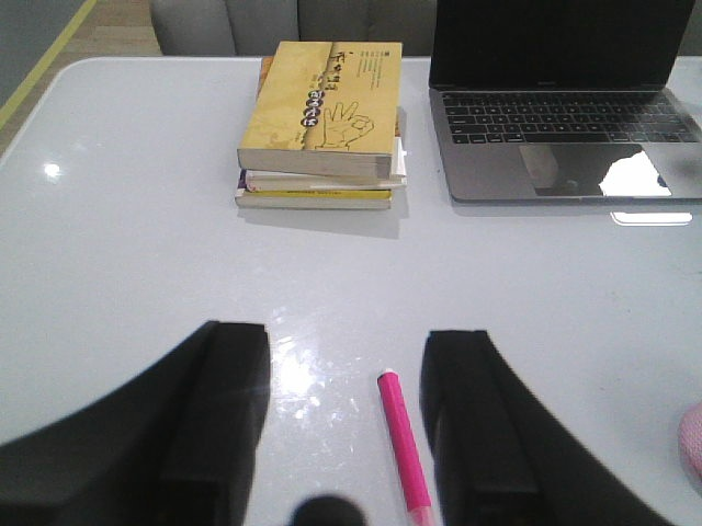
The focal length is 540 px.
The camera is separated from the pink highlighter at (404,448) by 35.9 cm.
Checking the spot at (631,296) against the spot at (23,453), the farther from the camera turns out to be the spot at (631,296).
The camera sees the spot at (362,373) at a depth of 41.1 cm.
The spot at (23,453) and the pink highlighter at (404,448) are 32.2 cm apart.
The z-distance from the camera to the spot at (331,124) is 52.2 cm.
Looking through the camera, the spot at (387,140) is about 50.0 cm away.
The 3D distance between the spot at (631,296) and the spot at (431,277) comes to 17.0 cm.
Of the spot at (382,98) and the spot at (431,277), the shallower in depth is the spot at (431,277).
